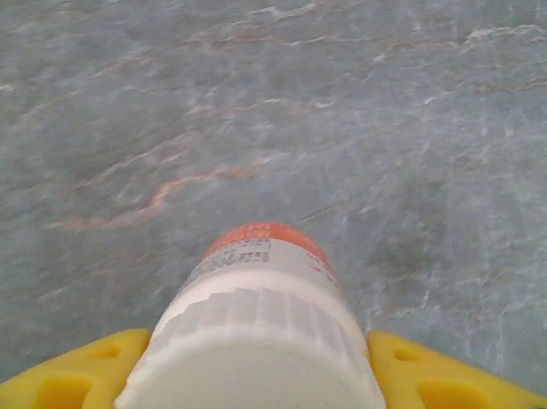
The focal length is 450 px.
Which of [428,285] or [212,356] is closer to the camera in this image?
[212,356]

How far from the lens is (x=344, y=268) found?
274mm

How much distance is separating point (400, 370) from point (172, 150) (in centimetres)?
25.6

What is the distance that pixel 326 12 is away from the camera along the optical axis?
0.275 meters

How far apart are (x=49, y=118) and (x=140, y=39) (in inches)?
3.77

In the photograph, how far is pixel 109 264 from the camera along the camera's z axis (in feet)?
1.057

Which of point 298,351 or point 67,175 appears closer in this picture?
point 298,351

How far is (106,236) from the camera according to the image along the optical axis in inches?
12.70

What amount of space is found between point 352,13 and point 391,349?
237 millimetres

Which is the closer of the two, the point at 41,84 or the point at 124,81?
the point at 124,81

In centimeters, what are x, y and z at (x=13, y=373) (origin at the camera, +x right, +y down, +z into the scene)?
(-20.3, 13.2, 34.9)

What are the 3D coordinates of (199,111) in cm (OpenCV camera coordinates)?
(-5.0, -6.3, 30.0)

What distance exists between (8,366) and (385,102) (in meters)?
0.343

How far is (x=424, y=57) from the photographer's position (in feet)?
0.848

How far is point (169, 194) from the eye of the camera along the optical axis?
1.009ft

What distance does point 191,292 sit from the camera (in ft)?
0.264

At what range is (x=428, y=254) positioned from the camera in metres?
0.260
